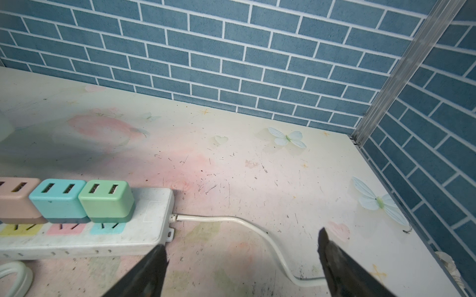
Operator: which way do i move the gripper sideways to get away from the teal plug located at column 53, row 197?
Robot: Right
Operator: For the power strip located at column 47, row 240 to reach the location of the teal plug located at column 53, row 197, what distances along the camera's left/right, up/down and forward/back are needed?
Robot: Right by 2.0 cm / up by 4.6 cm / back by 1.1 cm
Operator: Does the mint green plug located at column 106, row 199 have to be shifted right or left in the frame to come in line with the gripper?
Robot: Right
